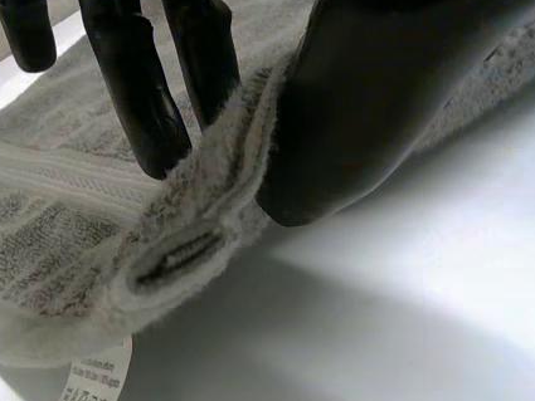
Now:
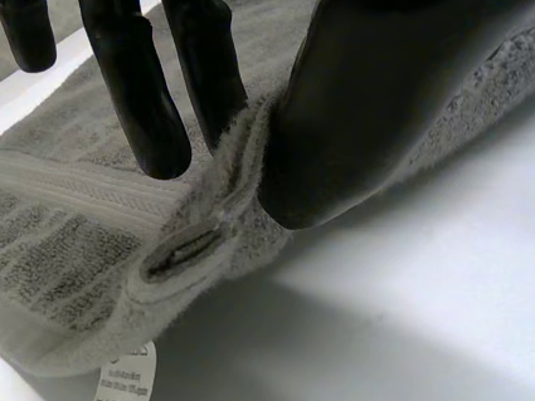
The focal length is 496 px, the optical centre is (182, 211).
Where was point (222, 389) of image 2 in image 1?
[214, 373]
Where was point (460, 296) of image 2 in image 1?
[468, 270]
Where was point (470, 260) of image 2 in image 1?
[477, 233]
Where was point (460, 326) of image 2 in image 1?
[469, 301]
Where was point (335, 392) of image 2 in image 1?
[337, 374]
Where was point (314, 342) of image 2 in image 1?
[313, 322]
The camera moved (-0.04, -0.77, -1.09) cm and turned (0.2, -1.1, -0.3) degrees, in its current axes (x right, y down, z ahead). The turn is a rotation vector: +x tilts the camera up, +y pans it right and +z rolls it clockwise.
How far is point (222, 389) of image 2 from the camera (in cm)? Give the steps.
Match in image 1: (214, 373)
Lens distortion: small
With the camera's turn undone = (214, 373) rotated by (-0.2, 1.1, 0.3) degrees = (223, 375)
Shift in y = 375 − 389 = -14 px
Pixels from centre = 375 − 211 = 164 px
Depth = (focal length × move down − pixels from centre × move ahead) ÷ shift = (496 × (-0.77) − 164 × (-1.09)) ÷ (-14) = (-381.92 − (-178.76)) ÷ (-14) = -203.16 ÷ (-14) = 14.5 cm
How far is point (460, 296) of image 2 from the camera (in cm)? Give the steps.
Match in image 1: (468, 270)
Lens distortion: small
With the camera's turn undone = (468, 270) rotated by (-0.2, 1.1, 0.3) degrees = (481, 274)
Shift in y = 274 − 296 = -22 px
Pixels from centre = 274 − 211 = 63 px
Depth = (focal length × move down − pixels from centre × move ahead) ÷ shift = (496 × (-0.77) − 63 × (-1.09)) ÷ (-22) = (-381.92 − (-68.67)) ÷ (-22) = -313.25 ÷ (-22) = 14.2 cm
